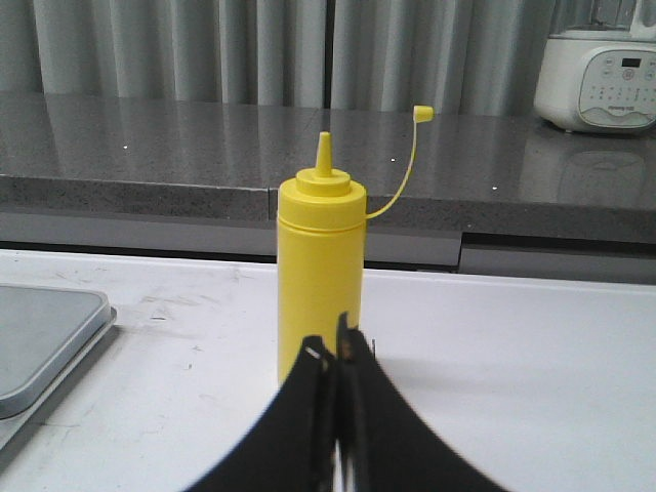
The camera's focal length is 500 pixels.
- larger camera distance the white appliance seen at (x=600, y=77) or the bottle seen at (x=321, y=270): The white appliance
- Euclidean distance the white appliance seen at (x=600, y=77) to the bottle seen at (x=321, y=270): 77.5 cm
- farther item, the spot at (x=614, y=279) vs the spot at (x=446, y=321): The spot at (x=614, y=279)
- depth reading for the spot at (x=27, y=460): 32.8 cm
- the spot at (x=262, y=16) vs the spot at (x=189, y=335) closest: The spot at (x=189, y=335)
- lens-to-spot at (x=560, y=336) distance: 48.6 cm
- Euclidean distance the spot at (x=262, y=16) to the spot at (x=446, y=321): 85.5 cm
